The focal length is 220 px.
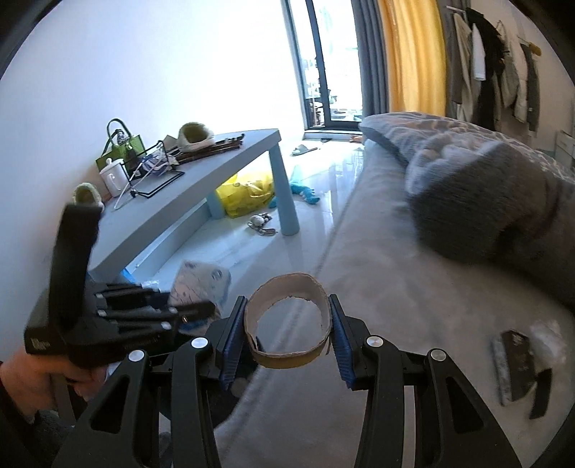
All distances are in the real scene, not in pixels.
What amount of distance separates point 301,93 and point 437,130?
176.9 cm

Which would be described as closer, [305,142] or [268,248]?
[268,248]

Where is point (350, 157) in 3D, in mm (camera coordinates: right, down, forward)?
(481, -655, 1551)

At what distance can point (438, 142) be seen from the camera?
26.5 cm

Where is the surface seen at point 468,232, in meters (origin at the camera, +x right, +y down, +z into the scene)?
(0.178, -0.011, 0.163)

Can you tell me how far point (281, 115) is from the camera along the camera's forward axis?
1.652 meters

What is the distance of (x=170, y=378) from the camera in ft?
0.204

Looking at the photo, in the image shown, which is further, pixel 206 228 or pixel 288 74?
pixel 288 74

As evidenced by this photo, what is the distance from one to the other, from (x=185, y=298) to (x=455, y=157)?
303 mm

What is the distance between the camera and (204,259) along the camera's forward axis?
0.944 meters

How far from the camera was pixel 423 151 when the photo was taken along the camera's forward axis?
25.4 cm

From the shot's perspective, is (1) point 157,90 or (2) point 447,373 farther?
(1) point 157,90

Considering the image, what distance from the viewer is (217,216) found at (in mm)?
1169

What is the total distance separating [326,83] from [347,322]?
89.39 inches

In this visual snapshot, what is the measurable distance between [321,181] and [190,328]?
4.100ft

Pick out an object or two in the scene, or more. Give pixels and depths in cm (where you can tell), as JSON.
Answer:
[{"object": "pale blue table", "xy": [205, 181], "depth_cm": 47.4}, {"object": "yellow bag", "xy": [248, 192], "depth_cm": 110.1}, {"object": "grey blanket", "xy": [486, 187]}, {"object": "brown cardboard tape ring", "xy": [287, 358]}]

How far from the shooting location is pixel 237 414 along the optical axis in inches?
5.43

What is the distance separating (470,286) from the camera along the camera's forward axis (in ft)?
0.581
